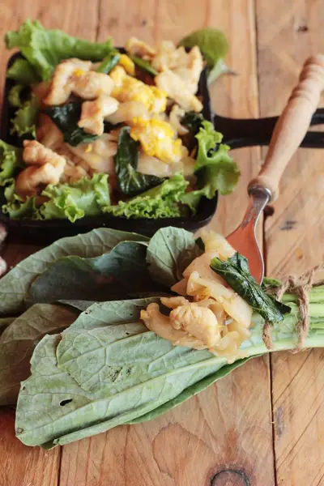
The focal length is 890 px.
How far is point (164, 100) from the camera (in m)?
0.644
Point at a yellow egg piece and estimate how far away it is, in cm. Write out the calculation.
Location: (157, 139)
Endpoints: (132, 121), (181, 157)
Apparent span = √((181 − 132)² + (157 − 121)²) = 61 px
True span ≈ 4.3 cm
Distance from the camera = focal length × true span / apparent span = 890 × 4.3 / 61 = 62.7 cm
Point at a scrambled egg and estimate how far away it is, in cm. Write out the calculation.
Location: (137, 91)
Endpoints: (110, 76), (165, 107)
Apparent span = √((165 − 110)² + (107 − 76)²) = 63 px
True span ≈ 4.5 cm
Distance from the camera = focal length × true span / apparent span = 890 × 4.5 / 63 = 63.6 cm
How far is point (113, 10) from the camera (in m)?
0.794
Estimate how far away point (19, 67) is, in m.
0.675
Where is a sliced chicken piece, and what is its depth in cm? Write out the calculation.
Location: (197, 322)
Endpoints: (173, 309), (219, 337)
Apparent span = √((219 − 173)² + (337 − 309)²) = 54 px
True span ≈ 3.2 cm
Distance from the camera = focal length × true span / apparent span = 890 × 3.2 / 54 = 52.7 cm
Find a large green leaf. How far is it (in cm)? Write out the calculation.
Location: (102, 381)
Endpoints: (18, 408), (225, 360)
Apparent span = √((225 − 18)² + (408 − 360)²) = 212 px
True span ≈ 12.8 cm
Distance from the camera = focal length × true span / apparent span = 890 × 12.8 / 212 = 53.7 cm
